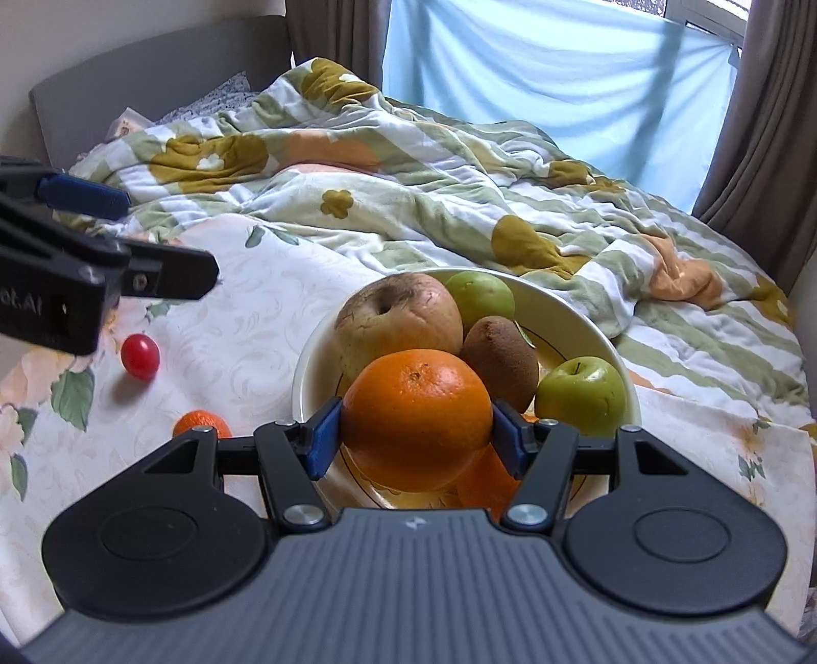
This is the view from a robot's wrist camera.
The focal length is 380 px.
Which of these two is further from the camera: the large orange at column 415, row 413, the red tomato?
Answer:
The red tomato
narrower than 90 mm, the large orange at column 415, row 413?
Answer:
Yes
Could you estimate how far the bowl is from the camera?
Answer:
~244 mm
